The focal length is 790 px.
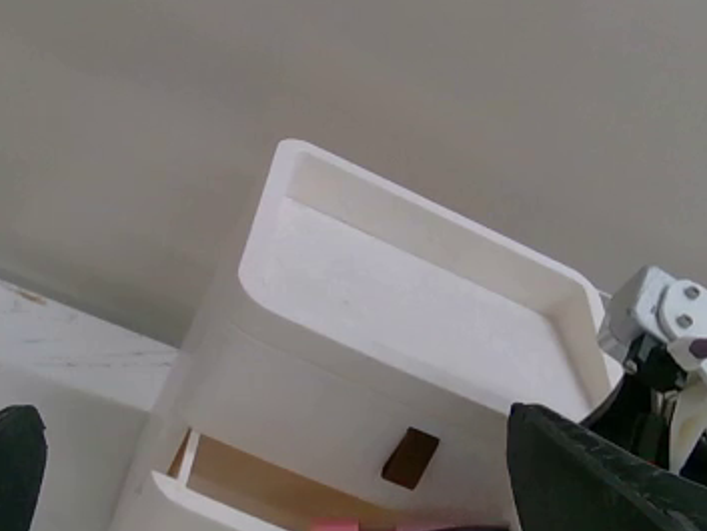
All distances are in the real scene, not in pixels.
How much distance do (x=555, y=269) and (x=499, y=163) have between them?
15.0 centimetres

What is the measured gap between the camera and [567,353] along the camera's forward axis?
0.573m

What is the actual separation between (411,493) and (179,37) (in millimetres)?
423

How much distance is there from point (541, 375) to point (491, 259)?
0.347 feet

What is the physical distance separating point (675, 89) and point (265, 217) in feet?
1.329

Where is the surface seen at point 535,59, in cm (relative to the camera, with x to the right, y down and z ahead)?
(15.0, -16.9, 67.7)

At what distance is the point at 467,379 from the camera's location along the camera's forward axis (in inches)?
18.64

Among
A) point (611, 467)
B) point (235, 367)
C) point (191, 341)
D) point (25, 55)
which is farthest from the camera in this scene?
point (25, 55)

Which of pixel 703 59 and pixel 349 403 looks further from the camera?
pixel 703 59

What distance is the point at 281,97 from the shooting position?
0.687m

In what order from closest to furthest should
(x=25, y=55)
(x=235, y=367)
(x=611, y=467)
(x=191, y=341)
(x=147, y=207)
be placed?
1. (x=611, y=467)
2. (x=235, y=367)
3. (x=191, y=341)
4. (x=25, y=55)
5. (x=147, y=207)

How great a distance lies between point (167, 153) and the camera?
0.708 m

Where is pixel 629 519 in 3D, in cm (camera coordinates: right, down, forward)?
(3.3, 3.1, 9.4)

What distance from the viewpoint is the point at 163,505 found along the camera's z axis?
0.400 m

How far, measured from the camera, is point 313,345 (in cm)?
41.8

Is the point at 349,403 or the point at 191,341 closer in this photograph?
the point at 349,403

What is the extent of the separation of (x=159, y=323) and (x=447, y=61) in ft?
1.233

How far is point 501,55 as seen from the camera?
67.5 centimetres

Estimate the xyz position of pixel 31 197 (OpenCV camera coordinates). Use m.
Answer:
(-0.304, -0.064, 0.725)

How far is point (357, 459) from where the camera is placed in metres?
0.451

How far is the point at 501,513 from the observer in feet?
1.548

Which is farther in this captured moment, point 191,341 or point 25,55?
point 25,55

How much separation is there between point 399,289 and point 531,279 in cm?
12.7
